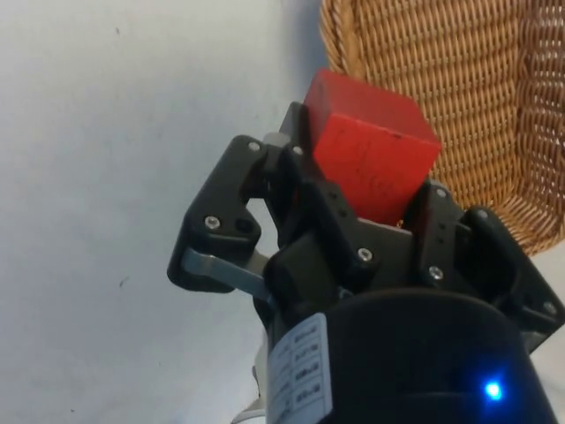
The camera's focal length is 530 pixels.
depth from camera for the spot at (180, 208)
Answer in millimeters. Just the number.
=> 502
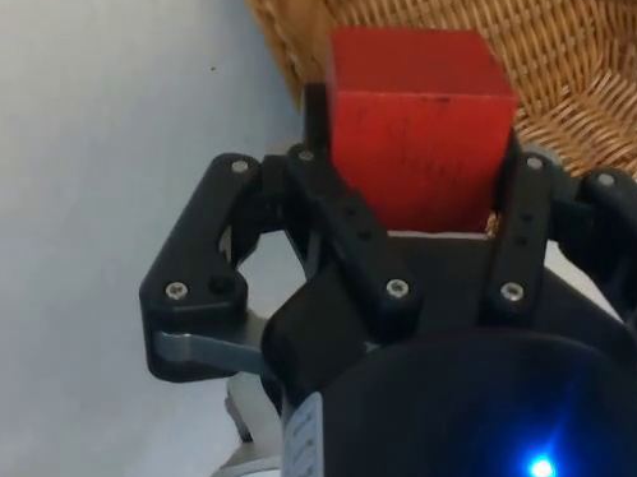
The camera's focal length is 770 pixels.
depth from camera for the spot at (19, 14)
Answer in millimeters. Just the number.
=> 393
